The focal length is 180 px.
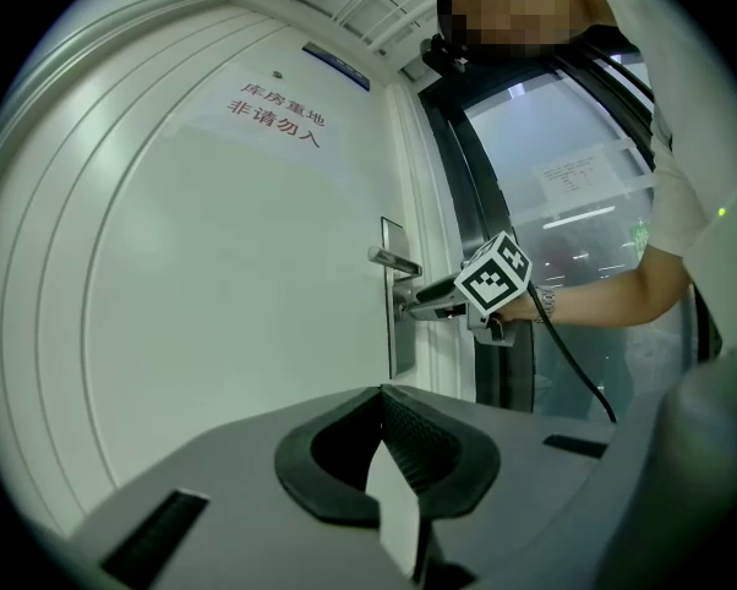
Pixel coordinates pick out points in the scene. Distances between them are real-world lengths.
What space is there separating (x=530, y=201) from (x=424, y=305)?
70.0 centimetres

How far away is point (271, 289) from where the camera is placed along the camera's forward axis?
22.3 centimetres

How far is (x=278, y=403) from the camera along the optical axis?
7.89 inches

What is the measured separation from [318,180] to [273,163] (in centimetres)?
8.2

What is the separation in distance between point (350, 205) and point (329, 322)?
22.4 cm

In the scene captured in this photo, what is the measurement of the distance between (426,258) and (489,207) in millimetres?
528

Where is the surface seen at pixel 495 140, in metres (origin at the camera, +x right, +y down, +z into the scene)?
(0.607, -0.763, 0.628)

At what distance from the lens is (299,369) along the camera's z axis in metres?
0.228

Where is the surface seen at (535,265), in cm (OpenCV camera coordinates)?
(60.5, -11.2, 52.4)

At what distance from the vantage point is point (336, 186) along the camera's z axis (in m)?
0.318

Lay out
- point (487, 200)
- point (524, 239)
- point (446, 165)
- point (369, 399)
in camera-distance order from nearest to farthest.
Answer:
point (369, 399) → point (524, 239) → point (487, 200) → point (446, 165)

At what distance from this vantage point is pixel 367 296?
325 millimetres

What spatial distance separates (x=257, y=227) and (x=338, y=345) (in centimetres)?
20.3

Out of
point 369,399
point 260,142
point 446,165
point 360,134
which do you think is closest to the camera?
point 369,399

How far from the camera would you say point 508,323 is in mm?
250

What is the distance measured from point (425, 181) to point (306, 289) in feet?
1.544

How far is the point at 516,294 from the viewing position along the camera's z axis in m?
0.182

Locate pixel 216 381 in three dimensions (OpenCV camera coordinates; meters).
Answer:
(-0.170, 0.095, 0.162)

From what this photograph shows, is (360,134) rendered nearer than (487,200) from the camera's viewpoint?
Yes

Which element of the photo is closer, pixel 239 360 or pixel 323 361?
pixel 239 360

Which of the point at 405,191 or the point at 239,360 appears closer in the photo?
the point at 239,360

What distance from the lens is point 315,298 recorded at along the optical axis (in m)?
0.261

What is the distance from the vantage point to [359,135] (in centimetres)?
39.0
